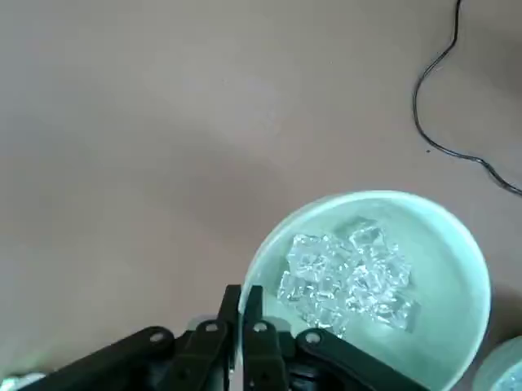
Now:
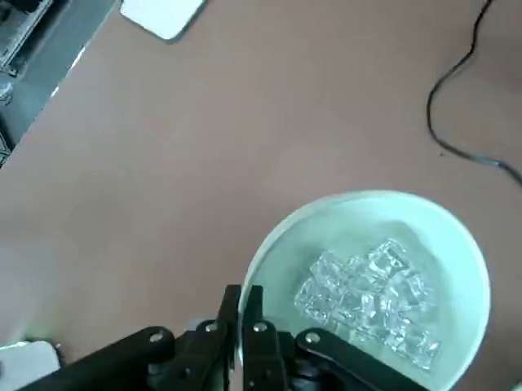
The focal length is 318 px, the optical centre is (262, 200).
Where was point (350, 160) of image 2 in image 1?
[341, 159]
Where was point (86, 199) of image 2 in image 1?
[27, 213]
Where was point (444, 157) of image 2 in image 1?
[432, 154]
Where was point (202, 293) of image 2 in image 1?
[210, 301]
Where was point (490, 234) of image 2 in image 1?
[471, 224]
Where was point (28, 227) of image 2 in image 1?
out of view
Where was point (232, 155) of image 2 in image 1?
[208, 155]
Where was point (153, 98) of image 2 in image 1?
[77, 78]
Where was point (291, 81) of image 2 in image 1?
[262, 62]
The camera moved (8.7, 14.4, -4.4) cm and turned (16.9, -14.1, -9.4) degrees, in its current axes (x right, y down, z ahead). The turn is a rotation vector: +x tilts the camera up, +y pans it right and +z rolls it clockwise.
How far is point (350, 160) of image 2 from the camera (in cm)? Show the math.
Same point in image 1: (341, 159)
Lens distortion: small
Corrected for the turn = (341, 159) rotated by (-16.9, 14.1, 9.4) degrees = (432, 276)
Parallax in y = 276 − 160 = 116 px
Pixels from centre = 276 − 200 = 76 px
Depth = (focal length × move down − pixels from centre × move ahead) ÷ parallax = (318 × 14.4 − 76 × (-4.4)) ÷ 116 = (4579.2 − (-334.4)) ÷ 116 = 4913.6 ÷ 116 = 42.4 cm
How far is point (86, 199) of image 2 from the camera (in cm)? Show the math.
Same point in image 1: (27, 213)
Lens distortion: small
Corrected for the turn = (27, 213) rotated by (-16.9, 14.1, 9.4) degrees = (119, 273)
Parallax in y = 273 − 199 = 74 px
Pixels from centre = 273 − 200 = 73 px
Depth = (focal length × move down − pixels from centre × move ahead) ÷ parallax = (318 × 14.4 − 73 × (-4.4)) ÷ 74 = (4579.2 − (-321.2)) ÷ 74 = 4900.4 ÷ 74 = 66.2 cm
